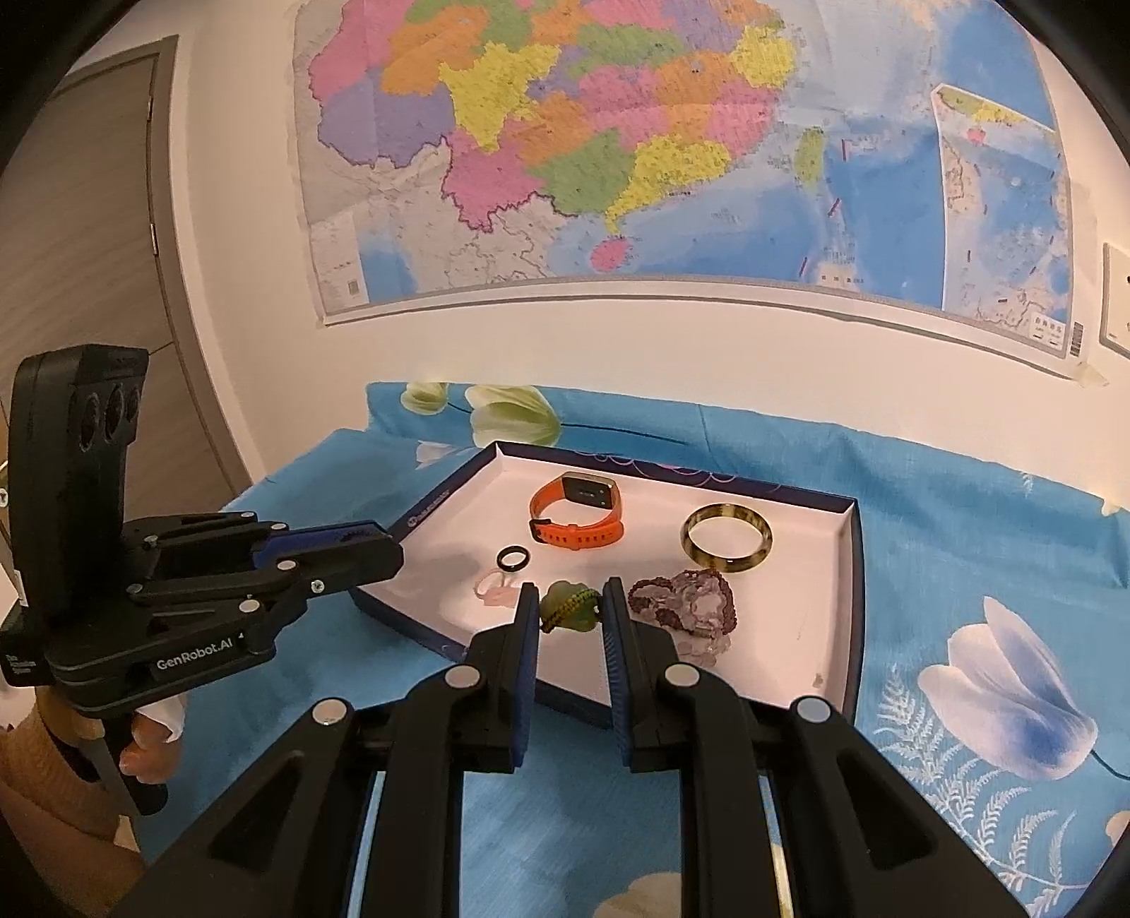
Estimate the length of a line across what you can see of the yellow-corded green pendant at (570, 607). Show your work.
Real size ≈ 1.4 cm
Edges: (570, 582), (570, 630)
Apparent size = 630 − 582 = 48 px
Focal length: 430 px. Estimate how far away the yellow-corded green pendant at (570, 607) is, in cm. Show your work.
Depth = focal length × real size / apparent size = 430 × 1.4 / 48 = 12.5 cm
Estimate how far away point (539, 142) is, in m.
0.291
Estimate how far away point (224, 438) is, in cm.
101.3
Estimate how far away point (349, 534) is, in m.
0.162
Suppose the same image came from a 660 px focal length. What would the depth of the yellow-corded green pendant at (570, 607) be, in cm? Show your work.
Depth = focal length × real size / apparent size = 660 × 1.4 / 48 = 19.2 cm
